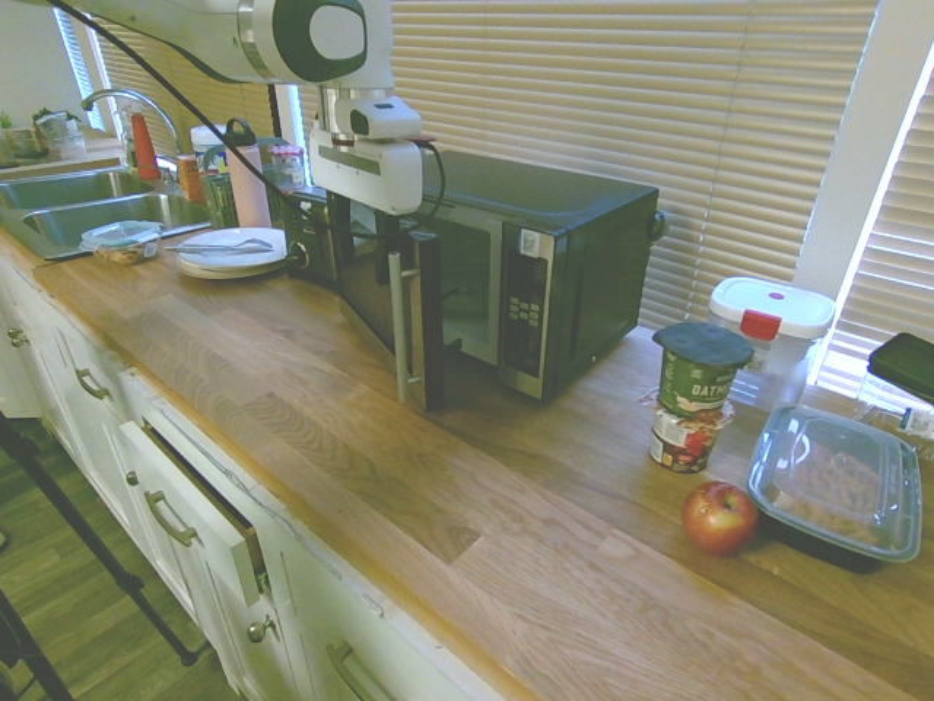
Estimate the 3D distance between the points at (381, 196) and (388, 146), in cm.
5.7
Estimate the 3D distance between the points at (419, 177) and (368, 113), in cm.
8.2
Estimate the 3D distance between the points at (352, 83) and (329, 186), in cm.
15.0
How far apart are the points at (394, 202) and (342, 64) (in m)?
0.138
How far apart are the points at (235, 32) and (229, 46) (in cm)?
1.7
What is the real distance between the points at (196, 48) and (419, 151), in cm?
23.3
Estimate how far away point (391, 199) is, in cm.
61.7
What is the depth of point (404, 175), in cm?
60.9
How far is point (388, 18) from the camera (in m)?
0.597
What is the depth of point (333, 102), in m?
0.611
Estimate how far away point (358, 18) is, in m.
0.545
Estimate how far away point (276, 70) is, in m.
0.535
